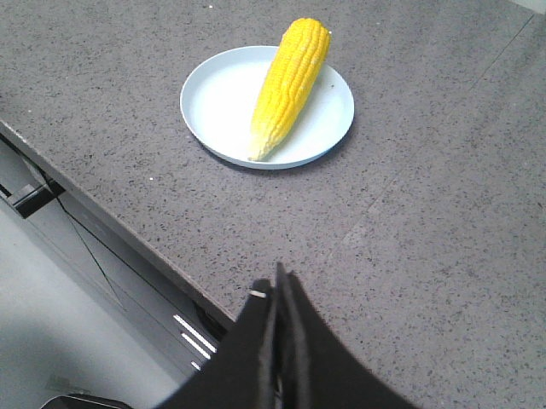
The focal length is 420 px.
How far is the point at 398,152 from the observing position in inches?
17.29

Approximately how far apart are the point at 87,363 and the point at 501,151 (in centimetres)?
102.3

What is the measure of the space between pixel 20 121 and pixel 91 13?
0.669 feet

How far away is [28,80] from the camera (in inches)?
18.56

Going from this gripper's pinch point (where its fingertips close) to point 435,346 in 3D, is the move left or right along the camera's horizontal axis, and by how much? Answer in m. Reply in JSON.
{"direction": "right", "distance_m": 0.122}

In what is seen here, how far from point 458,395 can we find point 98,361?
96.7 cm

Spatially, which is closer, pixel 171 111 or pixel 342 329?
pixel 342 329

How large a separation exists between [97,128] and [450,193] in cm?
36.0

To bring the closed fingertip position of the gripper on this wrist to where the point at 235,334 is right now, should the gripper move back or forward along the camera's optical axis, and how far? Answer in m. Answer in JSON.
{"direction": "back", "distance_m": 0.033}

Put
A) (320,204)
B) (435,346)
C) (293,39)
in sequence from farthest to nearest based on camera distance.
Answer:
(293,39) > (320,204) > (435,346)

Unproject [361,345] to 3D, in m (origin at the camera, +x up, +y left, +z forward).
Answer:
(-0.114, -0.069, 0.319)

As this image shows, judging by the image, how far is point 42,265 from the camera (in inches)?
46.70

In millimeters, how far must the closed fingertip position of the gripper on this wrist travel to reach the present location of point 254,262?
240

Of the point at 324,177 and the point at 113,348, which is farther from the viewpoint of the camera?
the point at 113,348

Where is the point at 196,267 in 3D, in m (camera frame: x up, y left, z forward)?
(-0.060, 0.061, 0.349)

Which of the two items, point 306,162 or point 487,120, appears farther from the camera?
point 487,120

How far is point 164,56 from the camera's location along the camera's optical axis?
511mm

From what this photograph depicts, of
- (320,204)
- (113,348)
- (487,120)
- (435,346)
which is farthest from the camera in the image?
(113,348)

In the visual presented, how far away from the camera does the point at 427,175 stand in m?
0.422

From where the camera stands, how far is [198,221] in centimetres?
37.5

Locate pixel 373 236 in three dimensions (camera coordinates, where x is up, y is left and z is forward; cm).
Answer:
(-3.7, -9.2, 37.7)

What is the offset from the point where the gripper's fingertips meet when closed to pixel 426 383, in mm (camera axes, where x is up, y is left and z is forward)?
(-104, -109, 189)

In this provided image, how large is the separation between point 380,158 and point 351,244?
110 millimetres

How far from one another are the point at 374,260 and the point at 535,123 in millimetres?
276

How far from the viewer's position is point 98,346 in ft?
3.498

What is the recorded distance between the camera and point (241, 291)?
0.339 metres

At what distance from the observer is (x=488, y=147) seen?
450 millimetres
